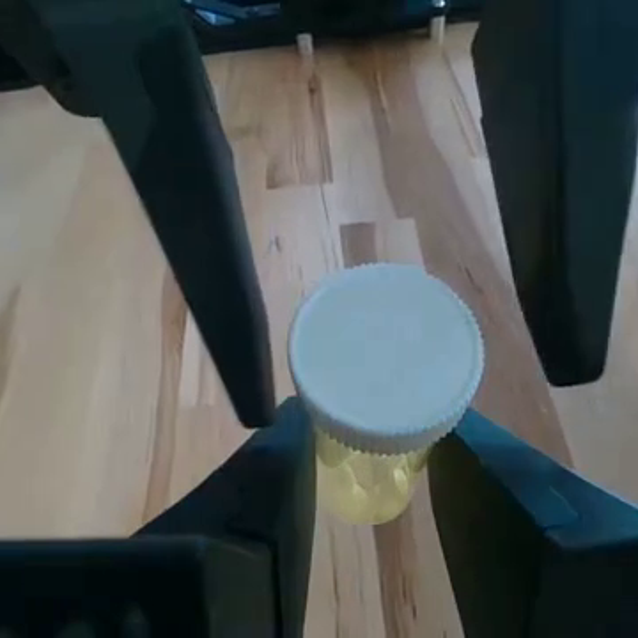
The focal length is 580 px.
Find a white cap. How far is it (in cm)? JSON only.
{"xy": [385, 337], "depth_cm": 7.4}
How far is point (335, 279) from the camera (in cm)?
7.8
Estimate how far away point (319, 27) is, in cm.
47.1
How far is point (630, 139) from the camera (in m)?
0.077
